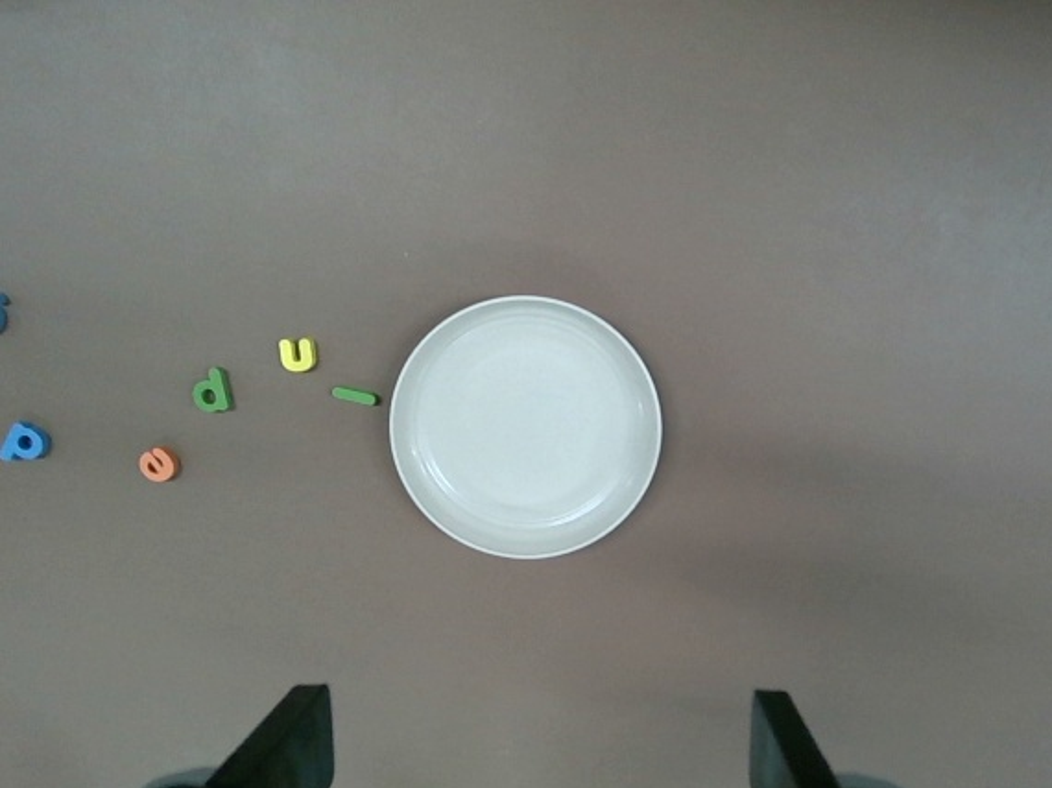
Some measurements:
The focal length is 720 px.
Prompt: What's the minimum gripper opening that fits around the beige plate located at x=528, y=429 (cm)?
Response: 20.1

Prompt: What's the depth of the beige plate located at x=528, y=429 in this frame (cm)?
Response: 54.5

